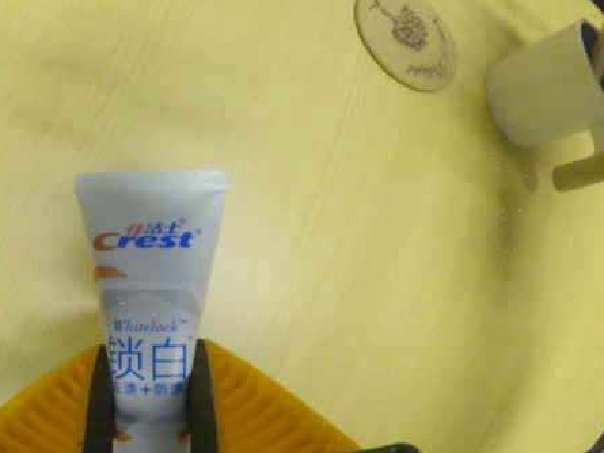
Distance of the spot at pixel (315,2) from the lens? Use cm. 28.4
I want to know how far the spot at pixel (129,282) is from the camera. Use cm. 11.1
distance from camera to the spot at pixel (177,342)? Use cm. 12.1
Measured from the camera, is the spot at pixel (493,22) farther than the spot at pixel (428,235)? Yes.
Is the spot at pixel (466,343) out past 20 centimeters from the camera? Yes.
So how far is the spot at pixel (129,282) from the spot at pixel (315,2)? Use cm. 27.3
Estimate how far from the lens the spot at pixel (98,63) is. Use cm. 21.3
